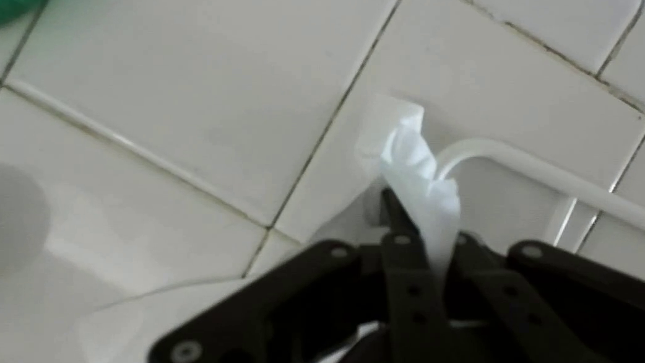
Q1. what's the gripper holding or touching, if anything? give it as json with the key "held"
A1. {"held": "a thin, crumpled white piece of material, like tissue or plastic"}

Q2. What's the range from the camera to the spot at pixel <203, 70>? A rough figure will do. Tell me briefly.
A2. Around 17 cm.

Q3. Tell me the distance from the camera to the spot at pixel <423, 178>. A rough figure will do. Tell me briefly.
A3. Around 15 cm.

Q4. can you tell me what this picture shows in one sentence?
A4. a black gripper with a crumpled white piece of thin material at its tip is over white tiles, with a curved white rod or handle on the right and a bit of something green in the top left corner.

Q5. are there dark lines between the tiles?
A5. yes, there are dark grout lines between the tiles.

